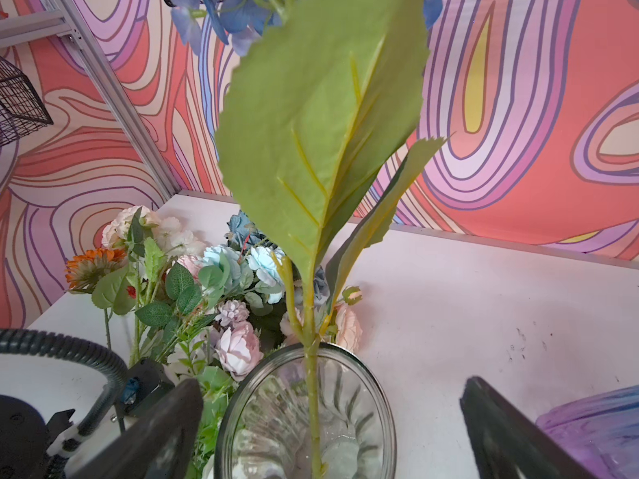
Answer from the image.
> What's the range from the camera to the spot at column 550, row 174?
The camera sees the spot at column 550, row 174 at a depth of 40.3 centimeters.
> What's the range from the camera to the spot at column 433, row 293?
The camera sees the spot at column 433, row 293 at a depth of 43.3 centimeters.
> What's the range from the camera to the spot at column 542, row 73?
The camera sees the spot at column 542, row 73 at a depth of 33.8 centimeters.
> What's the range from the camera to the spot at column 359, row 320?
The camera sees the spot at column 359, row 320 at a depth of 42.3 centimeters.
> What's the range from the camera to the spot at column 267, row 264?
The camera sees the spot at column 267, row 264 at a depth of 36.7 centimeters.
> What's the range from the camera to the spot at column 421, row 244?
The camera sees the spot at column 421, row 244 at a depth of 50.7 centimeters.
